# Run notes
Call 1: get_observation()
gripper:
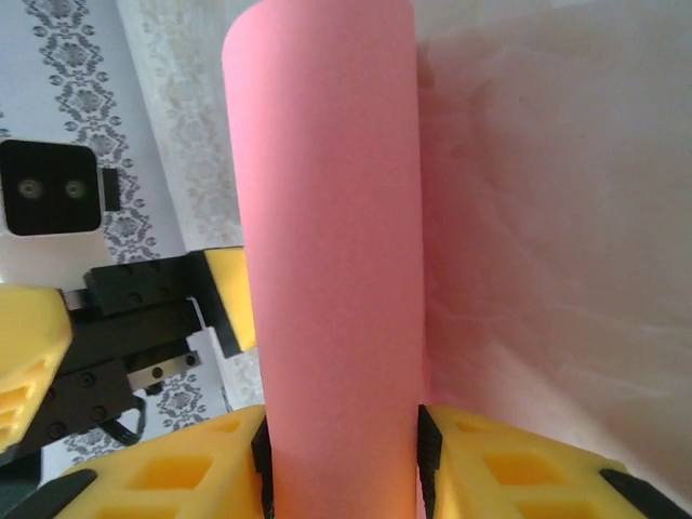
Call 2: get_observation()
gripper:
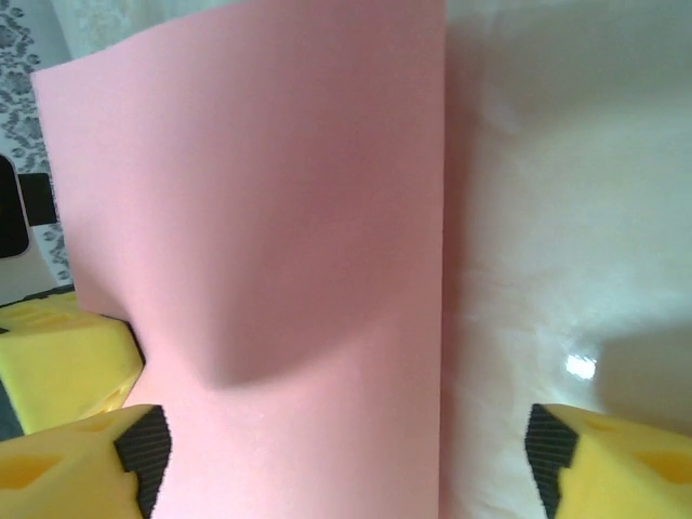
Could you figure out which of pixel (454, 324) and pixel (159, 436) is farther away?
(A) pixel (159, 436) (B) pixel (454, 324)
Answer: (B)
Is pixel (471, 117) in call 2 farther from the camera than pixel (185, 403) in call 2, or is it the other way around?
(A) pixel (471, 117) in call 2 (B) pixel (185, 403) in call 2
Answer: (B)
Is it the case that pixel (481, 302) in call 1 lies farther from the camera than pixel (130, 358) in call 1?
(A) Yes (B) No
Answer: (B)
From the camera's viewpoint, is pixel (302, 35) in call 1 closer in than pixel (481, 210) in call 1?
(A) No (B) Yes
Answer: (B)
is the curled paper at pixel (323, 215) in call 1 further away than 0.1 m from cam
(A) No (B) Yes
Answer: (A)
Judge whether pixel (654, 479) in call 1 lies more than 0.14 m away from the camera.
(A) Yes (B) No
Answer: (B)
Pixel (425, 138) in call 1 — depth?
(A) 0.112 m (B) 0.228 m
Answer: (A)
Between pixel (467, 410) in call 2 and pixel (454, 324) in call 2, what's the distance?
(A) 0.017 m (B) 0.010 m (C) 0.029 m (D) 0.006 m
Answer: (C)
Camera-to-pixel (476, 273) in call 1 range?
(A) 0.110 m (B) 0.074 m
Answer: (A)
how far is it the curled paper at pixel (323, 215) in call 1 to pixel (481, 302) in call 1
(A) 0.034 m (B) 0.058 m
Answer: (B)
